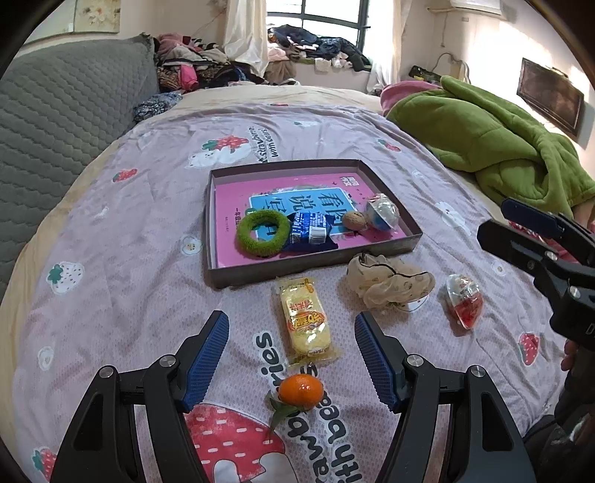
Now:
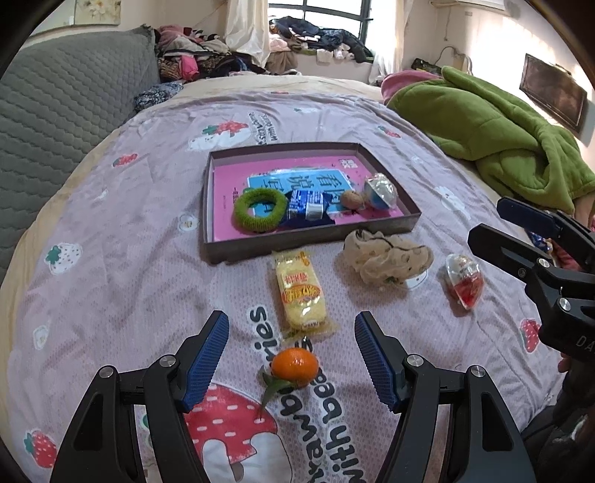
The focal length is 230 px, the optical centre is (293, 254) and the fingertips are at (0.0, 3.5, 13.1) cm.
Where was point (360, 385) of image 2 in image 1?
[364, 407]
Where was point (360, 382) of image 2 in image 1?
[363, 405]
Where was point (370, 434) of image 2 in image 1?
[373, 452]
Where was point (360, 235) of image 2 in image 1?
[363, 259]
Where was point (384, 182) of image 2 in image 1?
[386, 203]
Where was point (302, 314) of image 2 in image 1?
[307, 341]
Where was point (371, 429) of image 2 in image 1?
[374, 447]
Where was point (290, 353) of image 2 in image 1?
[296, 379]
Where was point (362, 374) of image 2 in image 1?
[365, 397]
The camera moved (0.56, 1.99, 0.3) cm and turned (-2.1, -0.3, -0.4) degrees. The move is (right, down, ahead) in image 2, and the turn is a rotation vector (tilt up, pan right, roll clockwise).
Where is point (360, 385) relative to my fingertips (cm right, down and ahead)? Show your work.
Same point in image 1: (364, 407)
Lens distortion: too large to triangulate
Depth ~ 17.3 cm
Right of the camera ~ 5.9 cm
Down from the camera ~ 11.5 cm
Offset = (right, down, depth) - fingertips = (5.9, 11.5, 17.3) - (0.0, 3.5, 13.1) = (5.9, 8.0, 4.2) cm
Would the fingertips close on that exact spot? no
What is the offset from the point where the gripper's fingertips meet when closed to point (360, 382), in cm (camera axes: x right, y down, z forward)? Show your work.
Same point in image 1: (363, 405)
Lens distortion: too large to triangulate
Depth ~ 17.5 cm
Right of the camera ~ 5.9 cm
Down from the camera ~ 11.3 cm
Offset = (right, down, depth) - fingertips = (5.9, 11.3, 17.5) - (0.0, 3.5, 13.1) = (5.9, 7.8, 4.4) cm
Would the fingertips close on that exact spot? no
